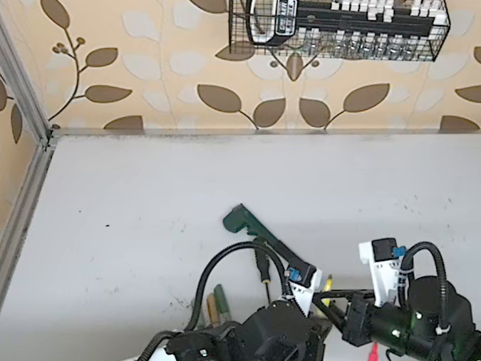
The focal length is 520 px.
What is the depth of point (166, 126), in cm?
125.7
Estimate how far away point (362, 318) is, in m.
0.69
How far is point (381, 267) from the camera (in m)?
0.72
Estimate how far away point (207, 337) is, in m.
0.61
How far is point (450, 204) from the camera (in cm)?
110.1
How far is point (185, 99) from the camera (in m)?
1.20
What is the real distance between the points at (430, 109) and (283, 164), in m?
0.36
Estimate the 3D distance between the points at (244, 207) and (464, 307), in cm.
55.2
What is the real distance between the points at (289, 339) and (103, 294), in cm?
52.2
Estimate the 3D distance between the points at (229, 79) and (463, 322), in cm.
73.7
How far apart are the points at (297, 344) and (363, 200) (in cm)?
56.9
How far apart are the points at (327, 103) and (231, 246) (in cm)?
58.8
